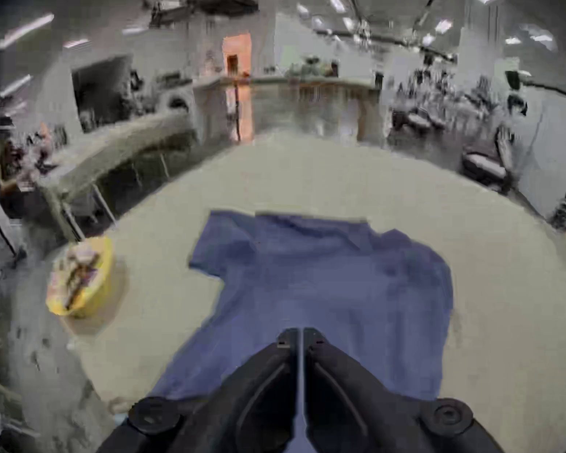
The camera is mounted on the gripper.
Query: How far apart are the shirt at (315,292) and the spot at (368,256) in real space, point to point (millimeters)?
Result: Roughly 129 millimeters.
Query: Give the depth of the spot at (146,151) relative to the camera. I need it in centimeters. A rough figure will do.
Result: About 116 centimeters.
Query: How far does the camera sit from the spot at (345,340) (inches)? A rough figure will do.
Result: 9 inches from the camera.
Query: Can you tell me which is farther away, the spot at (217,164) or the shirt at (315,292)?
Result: Looks like the spot at (217,164).
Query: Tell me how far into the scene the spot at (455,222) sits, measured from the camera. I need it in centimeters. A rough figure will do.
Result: About 44 centimeters.
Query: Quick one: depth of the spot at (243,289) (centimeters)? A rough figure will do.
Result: I'd say 32 centimeters.
